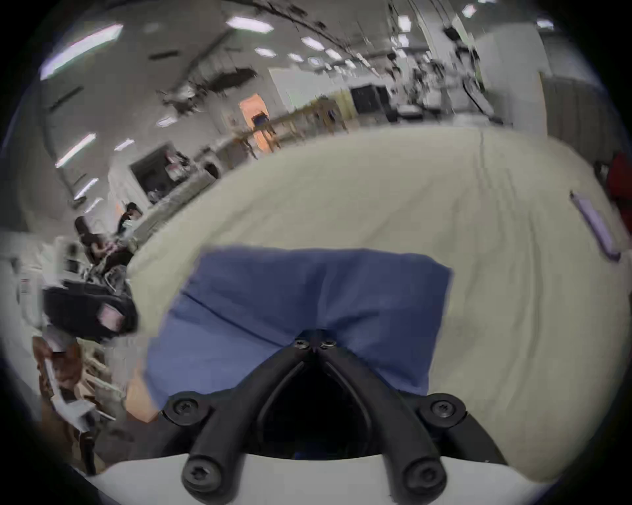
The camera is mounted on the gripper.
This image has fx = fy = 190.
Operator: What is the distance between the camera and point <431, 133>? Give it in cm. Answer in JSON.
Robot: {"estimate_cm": 47.7}
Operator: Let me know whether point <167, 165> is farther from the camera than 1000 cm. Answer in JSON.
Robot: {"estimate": false}
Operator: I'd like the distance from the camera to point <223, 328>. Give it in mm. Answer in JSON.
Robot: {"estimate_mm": 149}
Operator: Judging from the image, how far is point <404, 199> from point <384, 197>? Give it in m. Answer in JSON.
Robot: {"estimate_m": 0.030}
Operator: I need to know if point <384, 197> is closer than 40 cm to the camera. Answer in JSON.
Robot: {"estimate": true}
